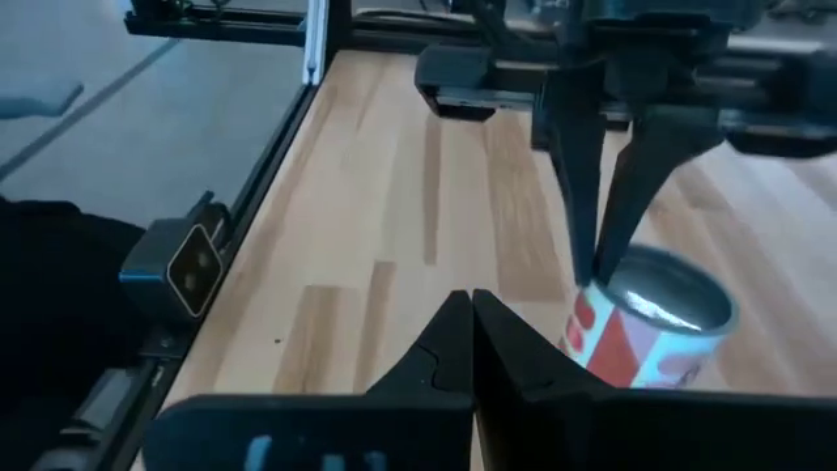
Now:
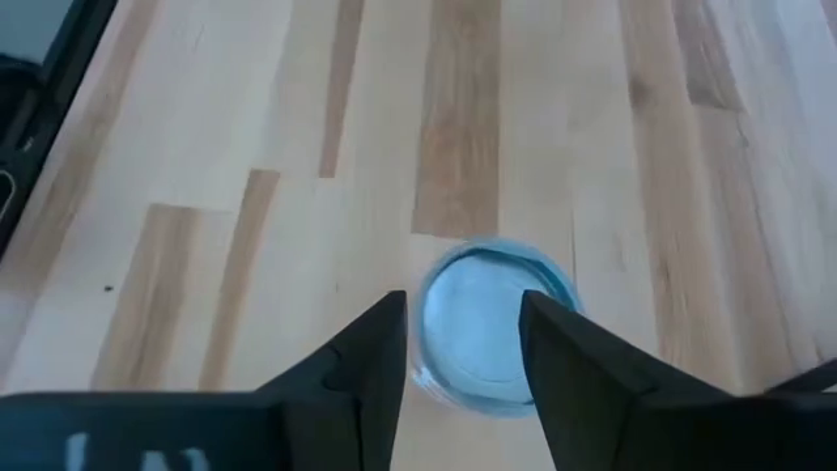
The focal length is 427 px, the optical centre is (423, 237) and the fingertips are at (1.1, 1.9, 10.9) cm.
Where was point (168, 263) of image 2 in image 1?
[320, 323]
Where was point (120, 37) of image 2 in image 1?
[282, 184]
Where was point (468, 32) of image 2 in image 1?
[516, 174]
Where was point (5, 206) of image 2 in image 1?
[214, 283]
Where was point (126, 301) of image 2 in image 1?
[291, 349]
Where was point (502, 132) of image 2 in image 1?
[554, 233]
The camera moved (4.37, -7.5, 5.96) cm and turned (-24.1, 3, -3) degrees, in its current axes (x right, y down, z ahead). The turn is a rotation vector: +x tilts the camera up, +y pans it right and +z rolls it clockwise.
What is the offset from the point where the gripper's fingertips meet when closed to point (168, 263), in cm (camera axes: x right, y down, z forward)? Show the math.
Match in image 1: (320, 323)
Lens distortion: small
With the camera's turn undone = (320, 323) rotated by (24.1, -3, 3) degrees = (295, 134)
Parallax in y = 134 - 263 = -129 px
Pixels from centre = 134 - 237 = -103 px
Depth = (focal length * move down - pixels from centre * move ahead) / parallax = (427 * (-7.5) - (-103) * 5.96) / (-129) = (-3202.5 - (-613.88)) / (-129) = -2588.62 / (-129) = 20.1 cm
Right of the camera: about -12.2 cm
Down from the camera: about 1.2 cm
From the fingertips = (right, down, depth) - fingertips = (-12.2, 1.2, 20.1) - (1.1, 1.9, 10.9) = (-13.3, -0.7, 9.2) cm
If I closed now, would that point be between the fingertips? no
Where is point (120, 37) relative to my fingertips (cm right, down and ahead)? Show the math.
Match in image 1: (282, 184)
Lens distortion: small
With the camera's turn undone = (282, 184) rotated by (24.1, -3, 3) degrees = (239, -35)
Parallax in x = 239 - 120 = 119 px
Pixels from centre = 239 - 423 = -184 px
Depth = (focal length * move right - pixels from centre * move ahead) / parallax = (427 * 4.37 - (-184) * 5.96) / 119 = (1865.99 - (-1096.64)) / 119 = 2962.63 / 119 = 24.9 cm
Right of the camera: about -17.9 cm
Down from the camera: about -11.9 cm
From the fingertips = (right, down, depth) - fingertips = (-17.9, -11.9, 24.9) - (1.1, 1.9, 10.9) = (-19.0, -13.8, 14.0) cm
If I closed now, would that point be between the fingertips? no
